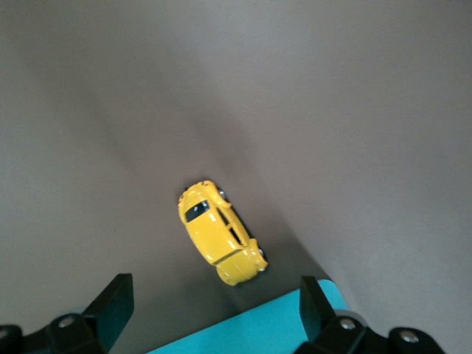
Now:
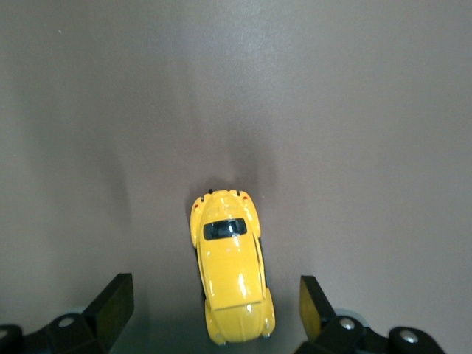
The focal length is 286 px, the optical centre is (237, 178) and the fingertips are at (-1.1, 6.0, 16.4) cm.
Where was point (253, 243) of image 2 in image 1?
[218, 213]
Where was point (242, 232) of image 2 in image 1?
[208, 208]
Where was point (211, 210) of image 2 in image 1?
[187, 201]
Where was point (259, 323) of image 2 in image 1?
[250, 264]
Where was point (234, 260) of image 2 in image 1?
[214, 227]
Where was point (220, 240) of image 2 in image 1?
[197, 218]
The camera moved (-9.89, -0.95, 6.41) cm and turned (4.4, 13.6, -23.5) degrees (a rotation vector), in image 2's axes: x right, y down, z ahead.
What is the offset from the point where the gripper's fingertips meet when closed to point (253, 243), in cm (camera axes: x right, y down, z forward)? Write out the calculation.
In image 1: (218, 213)
Lens distortion: small
Corrected for the turn = (218, 213) rotated by (-4.4, -13.6, 23.5) degrees = (131, 212)
Disparity in x = 131 - 253 = -122 px
Pixels from centre = 131 - 237 = -106 px
Depth = (focal length * move right - pixels from centre * move ahead) / disparity = (286 * (-9.89) - (-106) * 6.41) / (-122) = (-2828.54 - (-679.46)) / (-122) = -2149.08 / (-122) = 17.6 cm
Right of the camera = (x - centre x) * depth / focal length = (253 - 237) * 17.6 / 286 = 1.0 cm
Down from the camera = (y - centre y) * depth / focal length = (243 - 178) * 17.6 / 286 = 4.0 cm
Offset = (right, down, depth) - fingertips = (1.0, 4.0, 17.6) - (-1.1, 6.0, 16.4) = (2.1, -2.0, 1.2) cm
Would closing now pinch that exact spot? maybe
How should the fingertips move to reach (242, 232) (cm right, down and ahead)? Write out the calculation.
In image 1: (208, 208)
Lens distortion: small
Corrected for the turn = (208, 208) rotated by (-4.4, -13.6, 23.5) degrees = (122, 203)
Disparity in x = 122 - 242 = -120 px
Pixels from centre = 122 - 237 = -115 px
Depth = (focal length * move right - pixels from centre * move ahead) / disparity = (286 * (-9.89) - (-115) * 6.41) / (-120) = (-2828.54 - (-737.15)) / (-120) = -2091.39 / (-120) = 17.4 cm
Right of the camera = (x - centre x) * depth / focal length = (242 - 237) * 17.4 / 286 = 0.3 cm
Down from the camera = (y - centre y) * depth / focal length = (232 - 178) * 17.4 / 286 = 3.3 cm
Offset = (right, down, depth) - fingertips = (0.3, 3.3, 17.4) - (-1.1, 6.0, 16.4) = (1.4, -2.7, 1.0) cm
Would closing now pinch that exact spot? no
